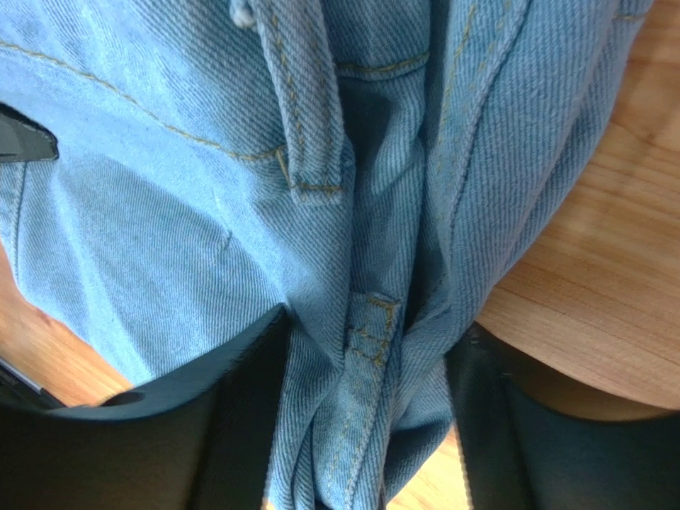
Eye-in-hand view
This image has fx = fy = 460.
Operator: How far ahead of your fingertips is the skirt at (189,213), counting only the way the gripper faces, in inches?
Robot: Approximately 1.2 in.
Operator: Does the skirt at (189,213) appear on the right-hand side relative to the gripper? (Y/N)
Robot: N
